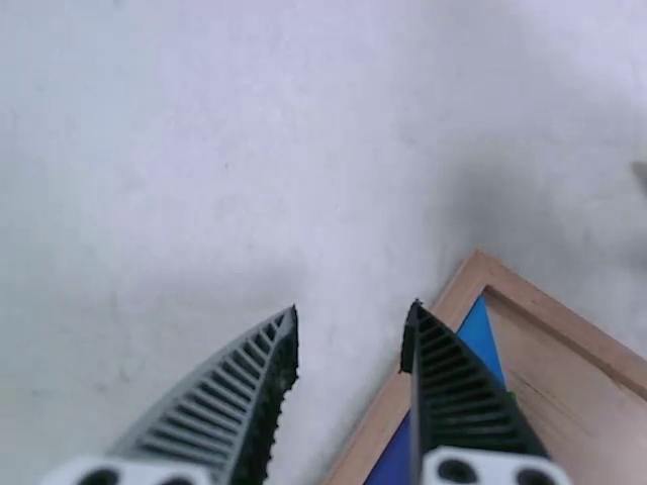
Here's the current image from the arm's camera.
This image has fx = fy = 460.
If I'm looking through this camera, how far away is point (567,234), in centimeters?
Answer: Estimated at 16.6cm.
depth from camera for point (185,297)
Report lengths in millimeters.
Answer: The depth is 154mm.
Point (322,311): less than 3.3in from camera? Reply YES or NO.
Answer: NO
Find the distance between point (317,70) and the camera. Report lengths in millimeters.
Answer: Depth: 169mm.
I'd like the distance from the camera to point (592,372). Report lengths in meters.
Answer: The depth is 0.158m.
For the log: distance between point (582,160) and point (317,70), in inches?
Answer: 4.1in or so.
